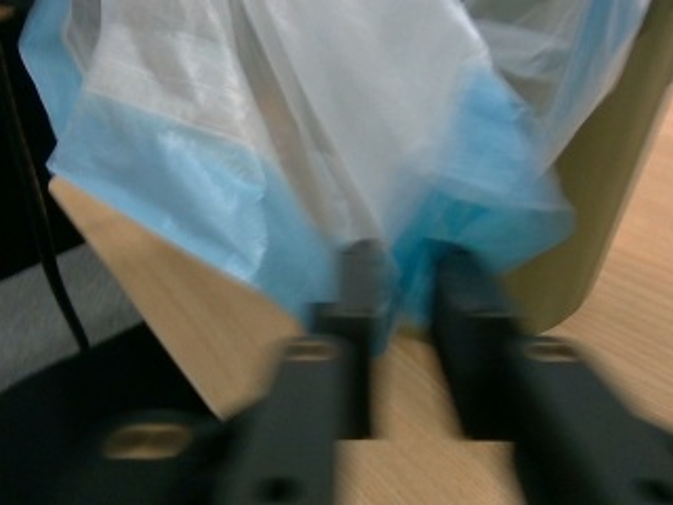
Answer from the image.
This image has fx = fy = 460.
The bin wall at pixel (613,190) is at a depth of 0.18m.
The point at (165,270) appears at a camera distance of 0.32m.
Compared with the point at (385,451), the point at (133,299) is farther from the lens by 0.11m.
